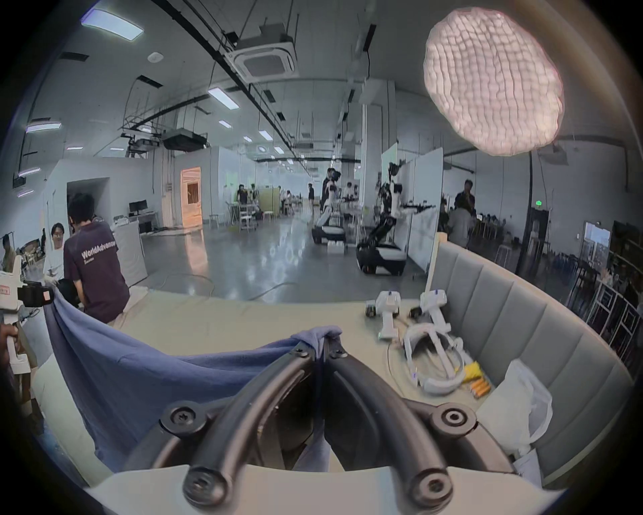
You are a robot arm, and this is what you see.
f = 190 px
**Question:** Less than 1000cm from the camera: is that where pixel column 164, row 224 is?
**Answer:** Yes

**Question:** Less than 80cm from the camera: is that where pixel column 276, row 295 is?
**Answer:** No

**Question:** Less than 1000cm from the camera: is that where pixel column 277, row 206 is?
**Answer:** Yes

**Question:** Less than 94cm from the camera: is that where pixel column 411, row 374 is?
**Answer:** Yes

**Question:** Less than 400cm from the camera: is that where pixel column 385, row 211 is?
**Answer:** Yes

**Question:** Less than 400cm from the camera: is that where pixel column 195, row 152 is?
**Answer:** No

